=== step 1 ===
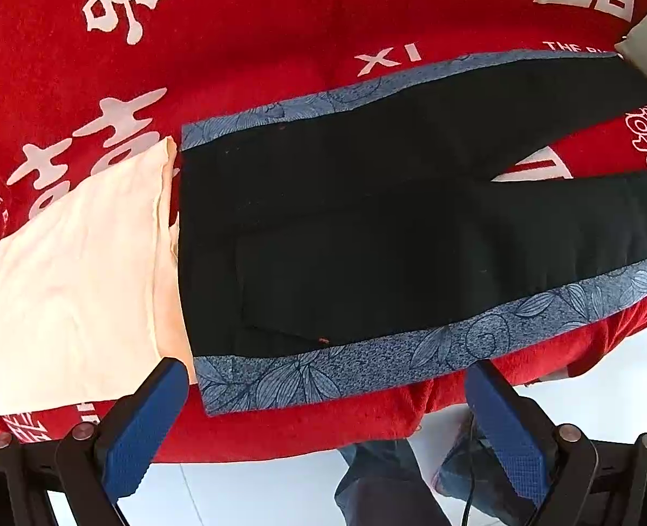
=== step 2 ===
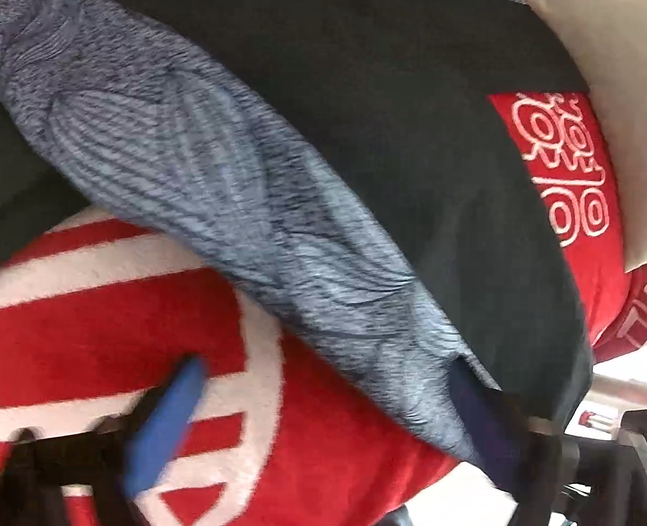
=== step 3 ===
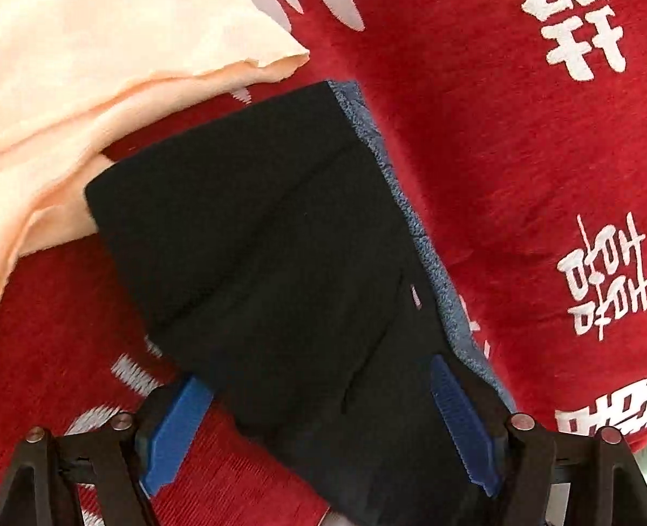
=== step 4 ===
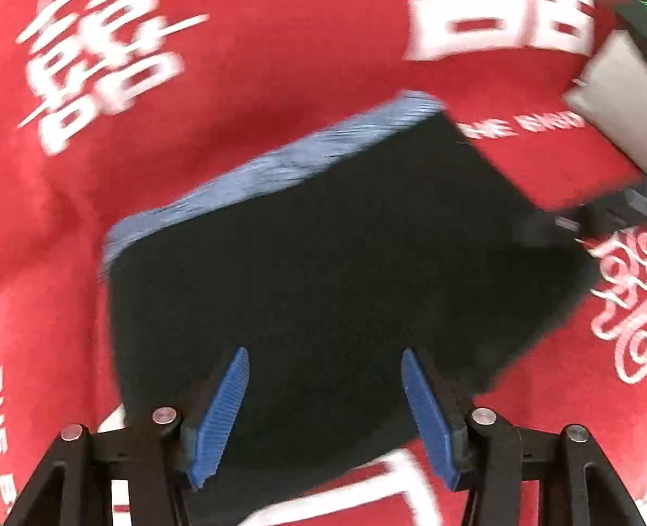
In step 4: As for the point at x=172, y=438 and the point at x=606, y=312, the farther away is the point at x=606, y=312.
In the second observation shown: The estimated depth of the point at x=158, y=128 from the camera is 0.090 m.
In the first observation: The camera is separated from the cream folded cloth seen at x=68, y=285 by 0.376 m.
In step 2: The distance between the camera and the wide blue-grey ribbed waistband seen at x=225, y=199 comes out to 0.098 m.
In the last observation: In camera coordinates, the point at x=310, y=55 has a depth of 0.255 m.
